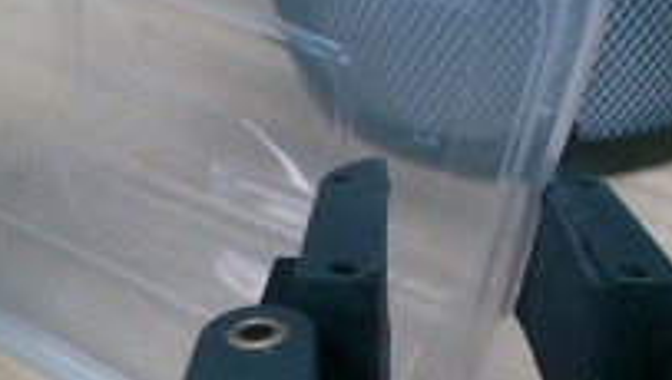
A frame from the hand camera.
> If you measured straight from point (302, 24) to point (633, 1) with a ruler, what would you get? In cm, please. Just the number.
8.8
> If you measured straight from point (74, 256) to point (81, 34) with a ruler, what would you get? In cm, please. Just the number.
5.6
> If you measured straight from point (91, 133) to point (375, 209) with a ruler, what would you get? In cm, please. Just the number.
10.8
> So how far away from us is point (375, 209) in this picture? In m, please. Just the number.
0.086
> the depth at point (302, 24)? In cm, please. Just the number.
13.1
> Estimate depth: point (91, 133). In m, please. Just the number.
0.174
